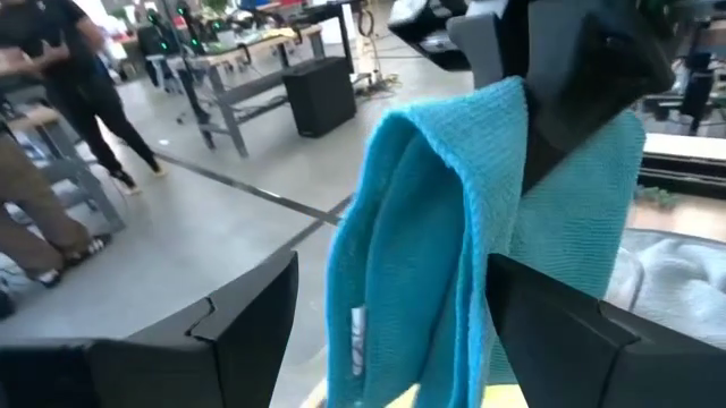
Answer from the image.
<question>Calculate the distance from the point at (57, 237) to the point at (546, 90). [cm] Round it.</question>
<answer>about 260 centimeters</answer>
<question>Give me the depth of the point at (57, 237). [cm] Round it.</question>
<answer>about 202 centimeters</answer>
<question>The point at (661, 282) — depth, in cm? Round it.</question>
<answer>about 35 centimeters</answer>
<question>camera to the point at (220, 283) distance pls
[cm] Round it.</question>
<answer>about 180 centimeters</answer>
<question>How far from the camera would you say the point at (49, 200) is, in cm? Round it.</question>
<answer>about 196 centimeters</answer>
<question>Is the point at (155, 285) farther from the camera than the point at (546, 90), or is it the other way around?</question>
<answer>the point at (155, 285)</answer>
